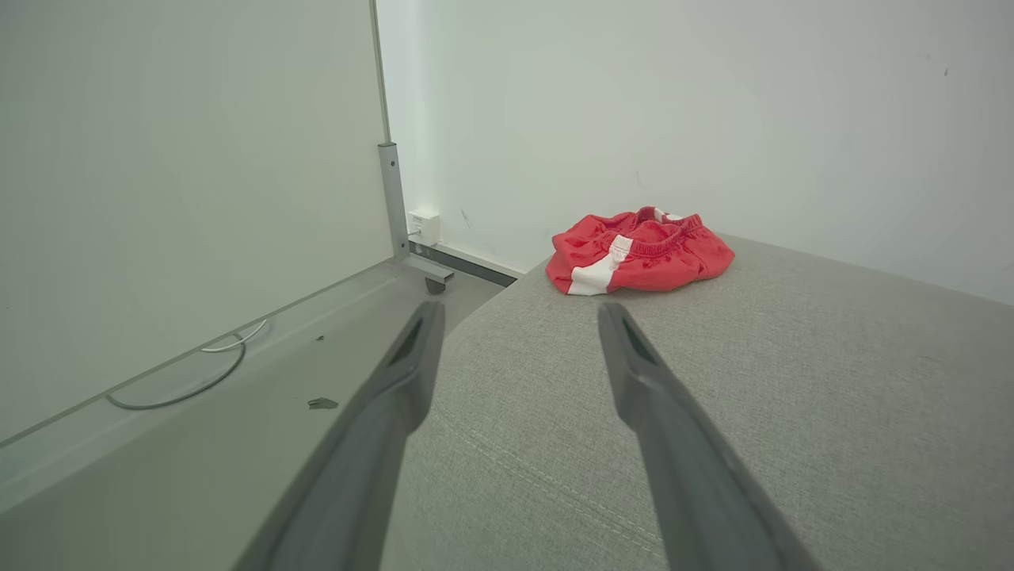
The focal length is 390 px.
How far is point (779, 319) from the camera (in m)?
0.32
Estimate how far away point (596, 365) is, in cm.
30.1
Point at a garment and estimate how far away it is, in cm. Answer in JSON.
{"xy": [639, 251], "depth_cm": 38.0}
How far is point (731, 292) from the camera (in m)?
0.36
